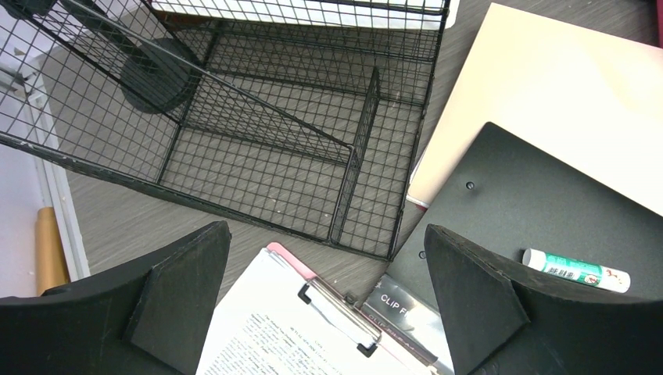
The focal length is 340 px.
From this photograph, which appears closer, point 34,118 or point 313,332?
point 313,332

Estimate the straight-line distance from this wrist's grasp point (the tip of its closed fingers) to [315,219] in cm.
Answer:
23.5

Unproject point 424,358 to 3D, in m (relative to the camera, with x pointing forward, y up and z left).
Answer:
(0.328, -0.166, -0.091)

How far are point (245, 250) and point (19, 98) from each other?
43.3cm

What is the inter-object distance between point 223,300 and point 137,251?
5.15 inches

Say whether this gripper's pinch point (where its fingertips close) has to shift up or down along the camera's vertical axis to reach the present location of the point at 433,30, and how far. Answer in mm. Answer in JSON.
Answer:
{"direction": "up", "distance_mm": 146}

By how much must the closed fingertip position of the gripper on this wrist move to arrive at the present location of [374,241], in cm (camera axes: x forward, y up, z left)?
(21.8, -4.0, -5.0)

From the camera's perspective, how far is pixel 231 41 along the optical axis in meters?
0.462

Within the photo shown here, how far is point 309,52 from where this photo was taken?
1.437 feet

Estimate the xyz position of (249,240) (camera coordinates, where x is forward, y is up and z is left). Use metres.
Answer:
(0.391, -0.060, 0.095)

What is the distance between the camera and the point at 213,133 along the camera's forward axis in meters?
0.431

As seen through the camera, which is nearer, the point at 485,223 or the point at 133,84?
the point at 485,223

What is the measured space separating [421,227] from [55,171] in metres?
0.500

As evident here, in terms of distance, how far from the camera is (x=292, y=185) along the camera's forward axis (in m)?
0.398

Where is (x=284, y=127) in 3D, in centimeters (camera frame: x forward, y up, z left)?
(41.9, 7.5, 5.8)

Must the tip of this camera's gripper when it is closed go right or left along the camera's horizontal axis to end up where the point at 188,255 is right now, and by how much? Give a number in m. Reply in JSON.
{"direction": "left", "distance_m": 0.043}

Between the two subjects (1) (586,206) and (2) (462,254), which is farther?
(1) (586,206)

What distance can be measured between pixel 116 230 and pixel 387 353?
0.353m

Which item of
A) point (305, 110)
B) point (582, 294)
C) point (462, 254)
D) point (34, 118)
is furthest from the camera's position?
point (34, 118)

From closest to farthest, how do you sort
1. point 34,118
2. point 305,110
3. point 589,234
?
point 589,234 < point 305,110 < point 34,118

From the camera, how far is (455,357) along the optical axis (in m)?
0.113

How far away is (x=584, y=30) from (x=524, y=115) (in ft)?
0.349

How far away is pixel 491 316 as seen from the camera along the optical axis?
8.8 centimetres

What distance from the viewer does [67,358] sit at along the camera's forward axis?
0.060 meters

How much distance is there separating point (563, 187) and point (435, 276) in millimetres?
283

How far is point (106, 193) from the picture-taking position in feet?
1.430

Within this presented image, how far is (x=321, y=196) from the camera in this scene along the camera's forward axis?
389mm
